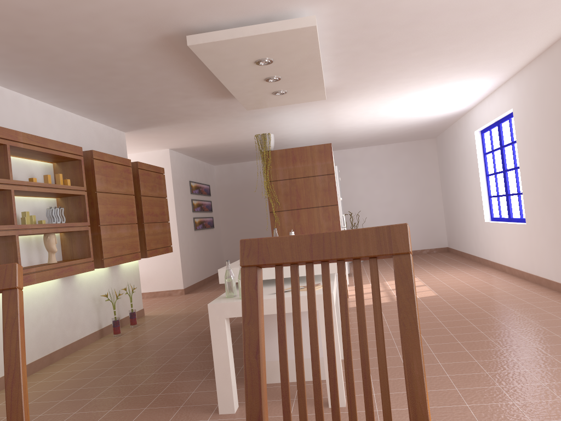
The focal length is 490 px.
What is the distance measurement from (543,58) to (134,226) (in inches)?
189

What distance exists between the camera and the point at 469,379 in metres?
2.97

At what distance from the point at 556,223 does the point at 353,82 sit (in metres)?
2.61

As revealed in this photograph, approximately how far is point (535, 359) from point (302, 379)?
2879 mm

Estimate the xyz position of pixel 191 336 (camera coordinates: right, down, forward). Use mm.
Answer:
(-910, 1291, 4966)

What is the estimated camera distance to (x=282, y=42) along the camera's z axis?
3502 mm

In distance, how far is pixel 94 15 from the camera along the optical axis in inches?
120

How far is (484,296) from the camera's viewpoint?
17.6ft

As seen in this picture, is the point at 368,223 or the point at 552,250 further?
the point at 368,223

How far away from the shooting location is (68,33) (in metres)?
3.29

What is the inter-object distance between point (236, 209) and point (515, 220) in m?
6.26

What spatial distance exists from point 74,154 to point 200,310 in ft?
9.23

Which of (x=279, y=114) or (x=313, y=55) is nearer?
(x=313, y=55)

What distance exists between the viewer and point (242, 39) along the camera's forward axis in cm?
335

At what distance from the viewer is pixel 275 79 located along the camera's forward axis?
440 centimetres

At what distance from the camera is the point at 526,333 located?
3.81 meters

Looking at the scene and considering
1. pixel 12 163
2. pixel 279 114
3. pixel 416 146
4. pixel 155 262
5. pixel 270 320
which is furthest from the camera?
pixel 416 146

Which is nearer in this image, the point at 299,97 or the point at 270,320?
the point at 270,320

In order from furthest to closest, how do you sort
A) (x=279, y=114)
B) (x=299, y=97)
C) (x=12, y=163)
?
(x=279, y=114) → (x=299, y=97) → (x=12, y=163)

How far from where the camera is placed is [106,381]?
12.2 feet

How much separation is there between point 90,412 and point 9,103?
2.79 m

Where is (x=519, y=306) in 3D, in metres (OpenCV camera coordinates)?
(2.33, 0.93, 4.74)

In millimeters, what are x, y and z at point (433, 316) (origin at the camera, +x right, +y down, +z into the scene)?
(1481, 1025, 4698)
